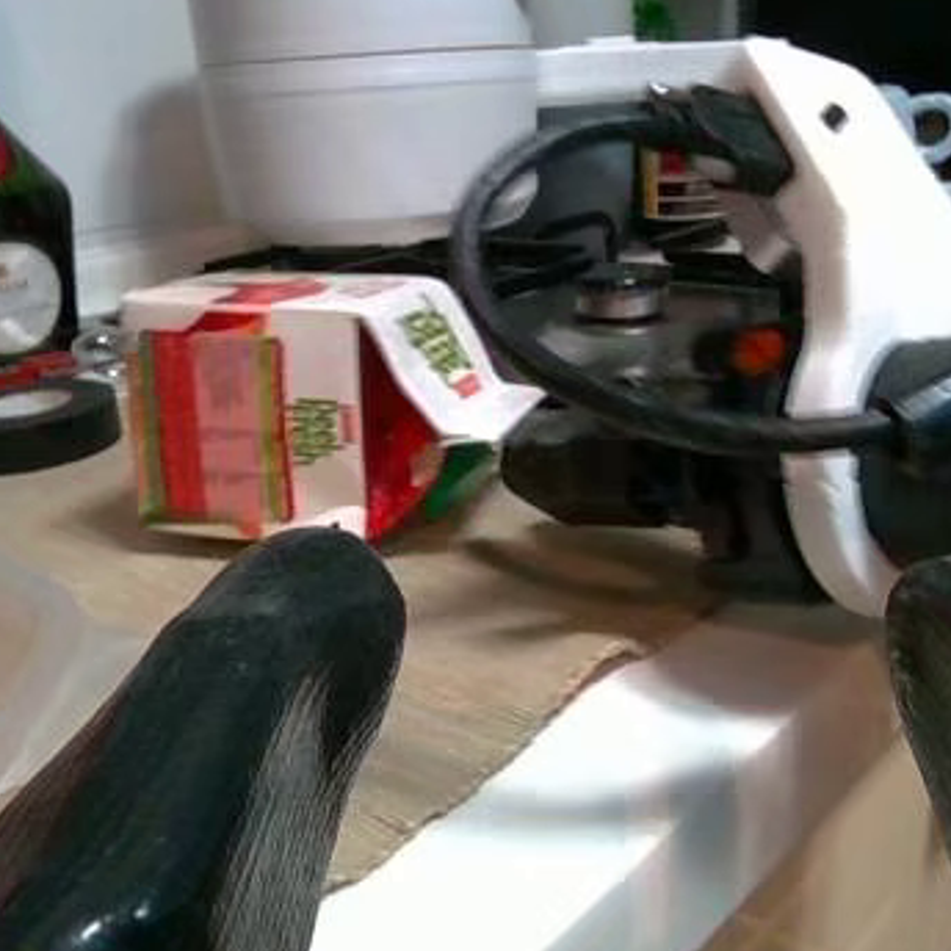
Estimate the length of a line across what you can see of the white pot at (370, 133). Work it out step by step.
Physical size ≈ 9.3 cm
Endpoints: (367, 55), (375, 243)
Size in the image = √((375 − 367)² + (243 − 55)²) = 188 px
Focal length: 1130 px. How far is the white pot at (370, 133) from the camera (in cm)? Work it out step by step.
Distance from the camera = focal length × physical size ÷ size in the image = 1130 × 9.3 ÷ 188 = 55.9 cm
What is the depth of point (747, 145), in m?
0.220
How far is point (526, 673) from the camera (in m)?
0.253
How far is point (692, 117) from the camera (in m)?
0.219
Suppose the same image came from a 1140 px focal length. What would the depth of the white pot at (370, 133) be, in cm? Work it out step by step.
Distance from the camera = focal length × physical size ÷ size in the image = 1140 × 9.3 ÷ 188 = 56.4 cm
